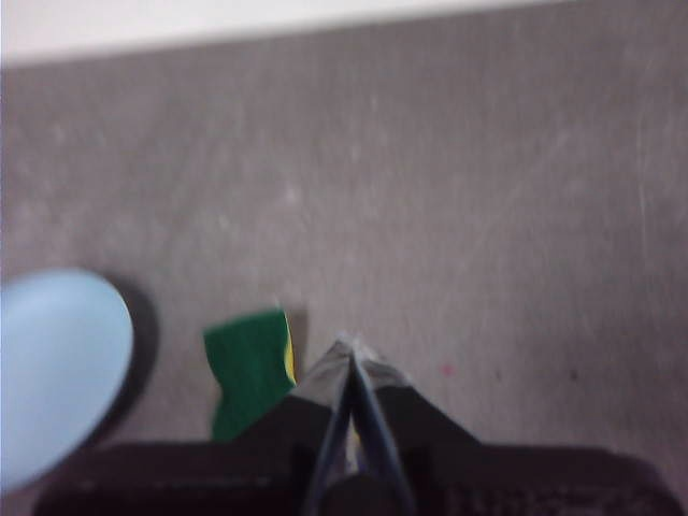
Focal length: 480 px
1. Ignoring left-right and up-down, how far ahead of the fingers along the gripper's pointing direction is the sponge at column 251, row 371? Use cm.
19.4 cm
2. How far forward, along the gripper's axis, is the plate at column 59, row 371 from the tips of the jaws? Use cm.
24.6 cm
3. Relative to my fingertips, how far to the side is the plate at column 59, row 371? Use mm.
left by 255 mm
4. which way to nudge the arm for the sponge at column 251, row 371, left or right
left
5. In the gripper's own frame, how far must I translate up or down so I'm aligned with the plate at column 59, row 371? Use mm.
down by 175 mm
